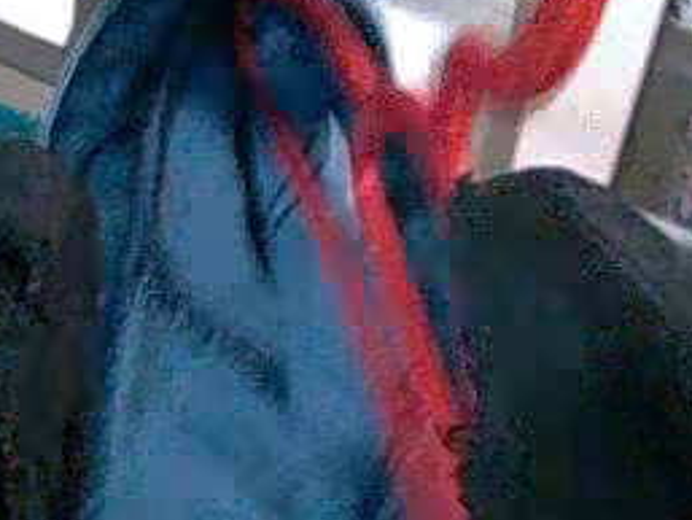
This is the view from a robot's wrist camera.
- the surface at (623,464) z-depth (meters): 0.08
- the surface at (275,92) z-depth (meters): 0.21
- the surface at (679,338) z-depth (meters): 0.07
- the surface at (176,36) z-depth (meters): 0.21
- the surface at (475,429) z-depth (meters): 0.09
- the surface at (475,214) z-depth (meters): 0.10
